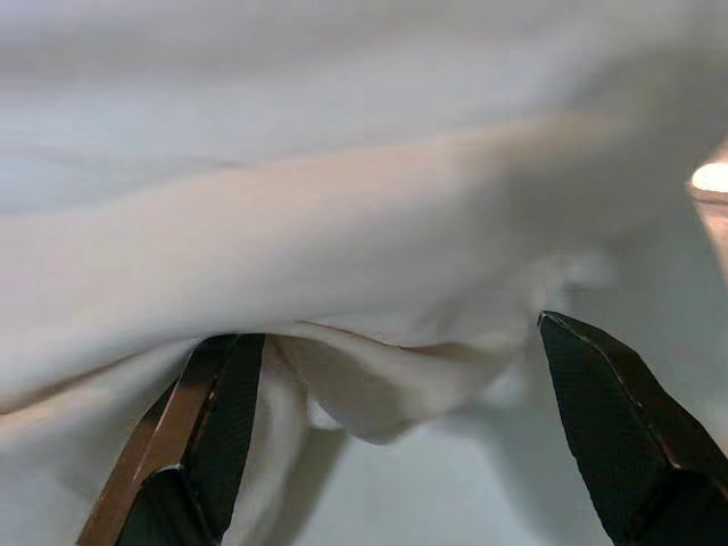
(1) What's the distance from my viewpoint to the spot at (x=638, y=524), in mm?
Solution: 71 mm.
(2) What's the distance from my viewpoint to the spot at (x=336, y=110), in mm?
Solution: 85 mm.
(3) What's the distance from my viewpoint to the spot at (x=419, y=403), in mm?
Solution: 114 mm.
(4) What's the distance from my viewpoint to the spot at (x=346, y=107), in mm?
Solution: 86 mm.
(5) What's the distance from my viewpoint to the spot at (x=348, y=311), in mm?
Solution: 90 mm.
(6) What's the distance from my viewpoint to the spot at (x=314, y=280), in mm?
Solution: 81 mm.
